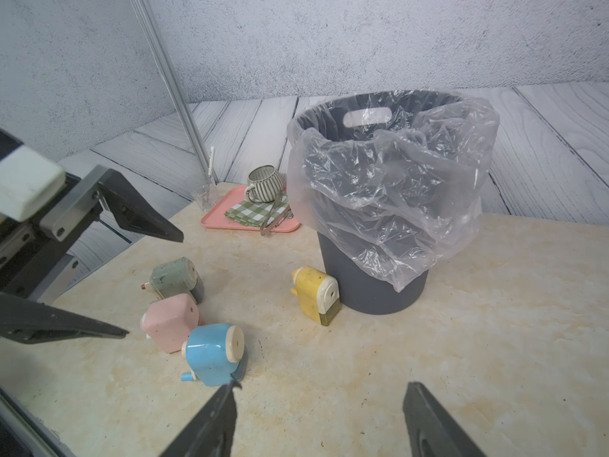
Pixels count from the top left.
Query: In this image, how far are the gripper's fingertips from the blue sharpener?
(A) 30 cm (B) 15 cm (C) 61 cm
Result: (A)
